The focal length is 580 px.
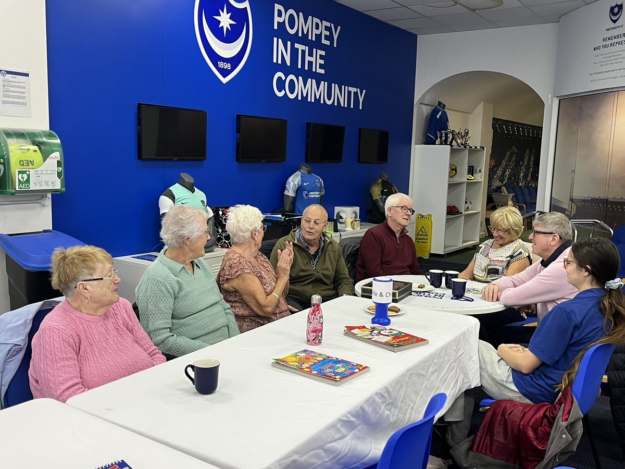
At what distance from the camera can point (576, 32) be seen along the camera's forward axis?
22.0ft

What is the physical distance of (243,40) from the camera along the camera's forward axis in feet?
19.0

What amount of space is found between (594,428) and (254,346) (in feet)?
7.78

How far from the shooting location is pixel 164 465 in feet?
4.47

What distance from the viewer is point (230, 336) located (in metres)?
3.01

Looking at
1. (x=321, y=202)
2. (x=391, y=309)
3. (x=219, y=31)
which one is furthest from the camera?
(x=321, y=202)

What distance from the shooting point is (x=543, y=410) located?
2.36 meters

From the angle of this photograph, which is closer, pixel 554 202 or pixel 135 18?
pixel 135 18

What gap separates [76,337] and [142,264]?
95.1 inches

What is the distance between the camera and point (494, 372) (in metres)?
2.70

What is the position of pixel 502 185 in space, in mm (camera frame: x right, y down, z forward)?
(4159, -1078, 12648)

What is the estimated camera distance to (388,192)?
7914 millimetres

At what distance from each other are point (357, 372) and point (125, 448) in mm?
861

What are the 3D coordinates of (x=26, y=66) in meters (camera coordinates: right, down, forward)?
(-1.89, -1.11, 3.81)

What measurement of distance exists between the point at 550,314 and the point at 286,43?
4.77 metres

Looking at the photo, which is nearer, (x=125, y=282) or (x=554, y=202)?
(x=125, y=282)

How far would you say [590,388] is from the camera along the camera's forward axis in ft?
7.61

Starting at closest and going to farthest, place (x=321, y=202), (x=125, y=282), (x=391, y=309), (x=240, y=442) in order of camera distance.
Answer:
1. (x=240, y=442)
2. (x=391, y=309)
3. (x=125, y=282)
4. (x=321, y=202)

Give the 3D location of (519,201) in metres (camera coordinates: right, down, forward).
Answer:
(4.72, -0.75, 13.16)

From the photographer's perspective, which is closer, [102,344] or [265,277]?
[102,344]

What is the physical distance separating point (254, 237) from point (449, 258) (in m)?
6.23

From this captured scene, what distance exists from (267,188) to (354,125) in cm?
199

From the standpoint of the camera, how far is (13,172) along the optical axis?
3.56 m
